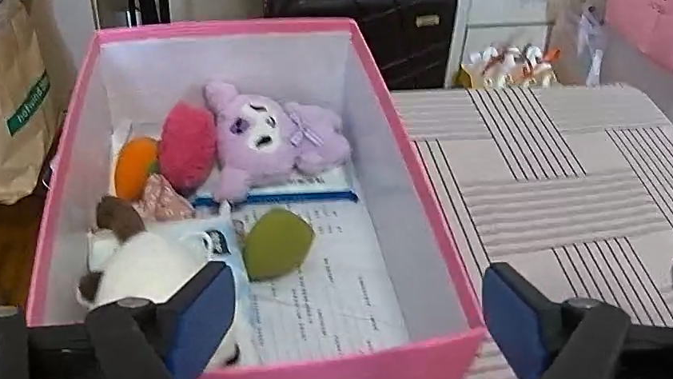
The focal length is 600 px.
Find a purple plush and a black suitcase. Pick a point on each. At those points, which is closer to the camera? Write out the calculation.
Purple plush: pixel (267, 141), depth ≈ 43.3 cm
Black suitcase: pixel (404, 15), depth ≈ 108.1 cm
Depths: 43.3 < 108.1
Closer to the camera: purple plush
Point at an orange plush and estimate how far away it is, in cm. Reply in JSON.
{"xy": [138, 156], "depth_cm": 41.5}
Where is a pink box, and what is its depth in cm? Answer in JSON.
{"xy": [138, 73], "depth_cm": 44.4}
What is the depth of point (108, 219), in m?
0.347
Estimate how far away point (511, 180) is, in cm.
49.4
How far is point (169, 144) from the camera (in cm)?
40.5
